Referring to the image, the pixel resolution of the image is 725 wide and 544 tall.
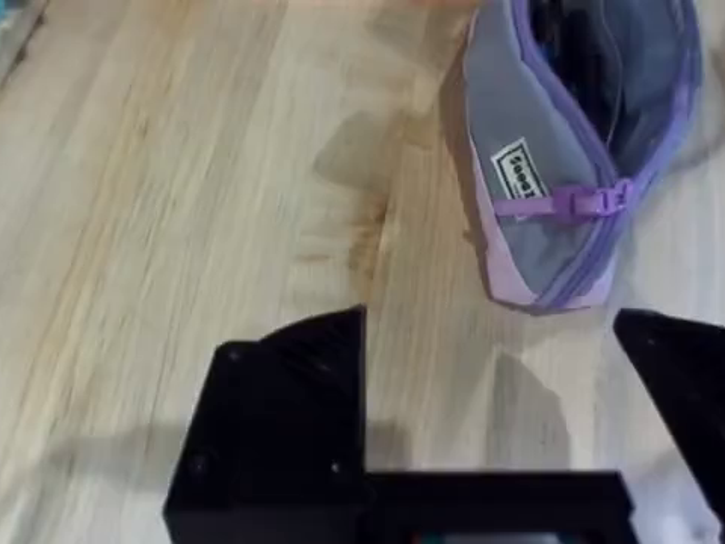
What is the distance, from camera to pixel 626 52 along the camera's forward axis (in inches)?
12.65

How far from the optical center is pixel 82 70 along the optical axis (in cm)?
32.5

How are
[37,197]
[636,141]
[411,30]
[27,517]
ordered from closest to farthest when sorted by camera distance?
[27,517]
[636,141]
[37,197]
[411,30]

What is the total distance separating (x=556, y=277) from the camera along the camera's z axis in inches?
10.93

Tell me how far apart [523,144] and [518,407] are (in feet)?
0.461

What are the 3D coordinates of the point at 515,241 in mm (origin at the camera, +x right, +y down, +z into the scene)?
(82, -16, 292)

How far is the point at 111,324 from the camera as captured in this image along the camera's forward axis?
28.2 cm

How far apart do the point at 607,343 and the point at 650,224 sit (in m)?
0.088

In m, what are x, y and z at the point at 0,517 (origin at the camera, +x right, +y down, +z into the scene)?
(-0.164, 0.111, 0.249)

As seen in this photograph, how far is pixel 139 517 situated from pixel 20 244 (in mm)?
152

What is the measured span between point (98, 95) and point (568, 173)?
263mm

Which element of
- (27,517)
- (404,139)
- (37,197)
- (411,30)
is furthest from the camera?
(411,30)

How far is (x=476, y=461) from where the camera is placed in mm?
287

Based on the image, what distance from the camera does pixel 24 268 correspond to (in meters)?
0.285

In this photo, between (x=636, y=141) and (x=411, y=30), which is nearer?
(x=636, y=141)

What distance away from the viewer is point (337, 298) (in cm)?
30.4

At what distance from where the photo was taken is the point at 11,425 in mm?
262

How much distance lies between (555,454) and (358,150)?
0.206m

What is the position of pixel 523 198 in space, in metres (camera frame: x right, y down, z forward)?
(0.083, -0.038, 0.284)

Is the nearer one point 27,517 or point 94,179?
point 27,517

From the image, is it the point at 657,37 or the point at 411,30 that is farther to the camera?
the point at 411,30

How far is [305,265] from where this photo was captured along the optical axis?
30.7 centimetres

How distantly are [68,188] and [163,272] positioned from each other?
2.80 inches
